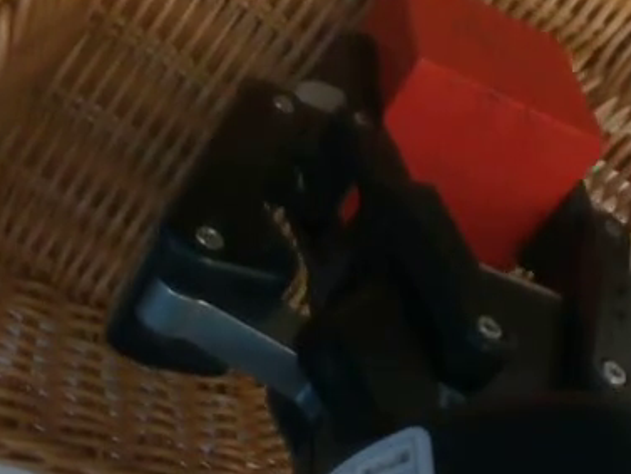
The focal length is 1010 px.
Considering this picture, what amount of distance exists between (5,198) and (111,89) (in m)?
0.05

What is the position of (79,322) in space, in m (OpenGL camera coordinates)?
(-0.075, -0.027, -0.324)

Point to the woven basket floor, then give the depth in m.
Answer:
[116,144], 0.301 m

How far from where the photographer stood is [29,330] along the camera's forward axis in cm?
31.3

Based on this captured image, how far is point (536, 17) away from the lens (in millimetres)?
295

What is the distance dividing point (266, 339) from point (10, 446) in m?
0.17

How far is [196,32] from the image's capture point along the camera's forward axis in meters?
0.29

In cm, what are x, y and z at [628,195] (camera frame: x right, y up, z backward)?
(8.8, 1.2, -28.8)

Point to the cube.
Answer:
(477, 114)

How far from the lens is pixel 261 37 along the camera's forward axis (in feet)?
0.95

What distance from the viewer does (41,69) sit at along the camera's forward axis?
27.7 cm

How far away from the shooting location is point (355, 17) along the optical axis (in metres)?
0.29

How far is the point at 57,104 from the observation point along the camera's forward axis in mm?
293

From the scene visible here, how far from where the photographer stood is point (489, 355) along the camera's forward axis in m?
0.14

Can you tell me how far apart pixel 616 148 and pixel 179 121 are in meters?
0.13
